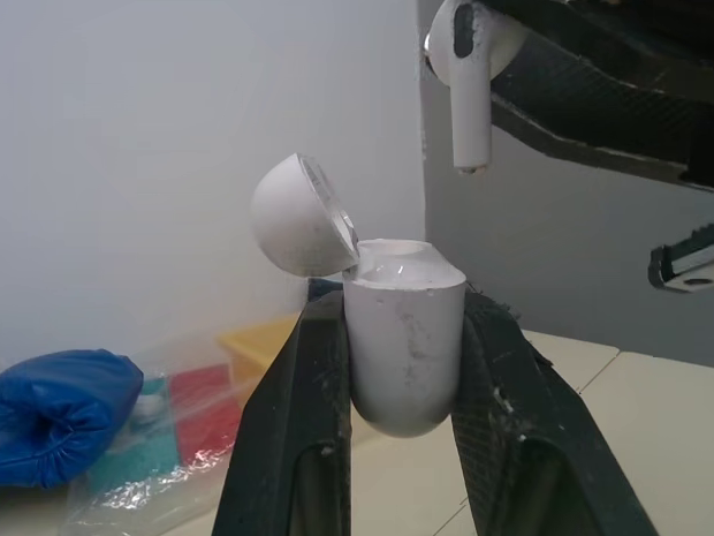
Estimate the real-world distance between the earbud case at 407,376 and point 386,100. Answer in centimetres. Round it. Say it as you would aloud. Eighty-three centimetres.
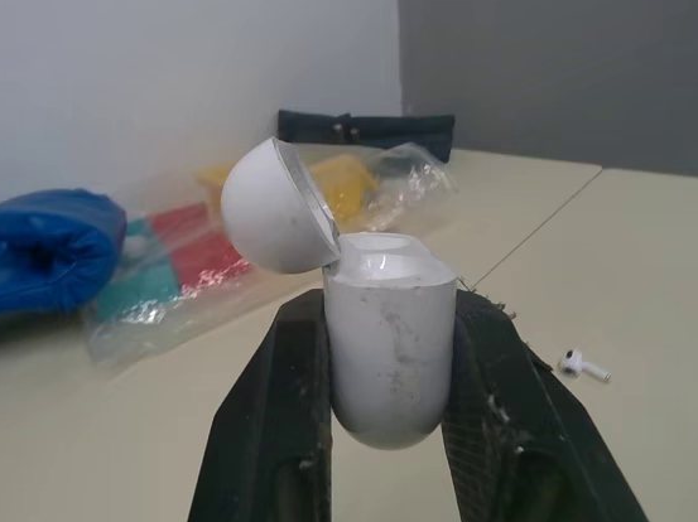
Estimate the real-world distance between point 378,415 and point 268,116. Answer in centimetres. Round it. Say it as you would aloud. Seventy-one centimetres.
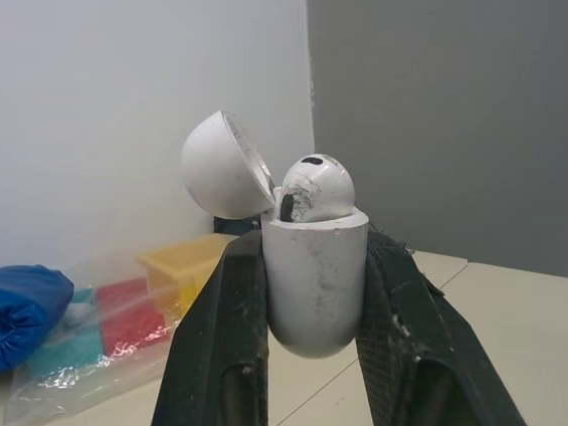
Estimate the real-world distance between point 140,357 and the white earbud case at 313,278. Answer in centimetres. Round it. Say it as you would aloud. Thirty-nine centimetres.
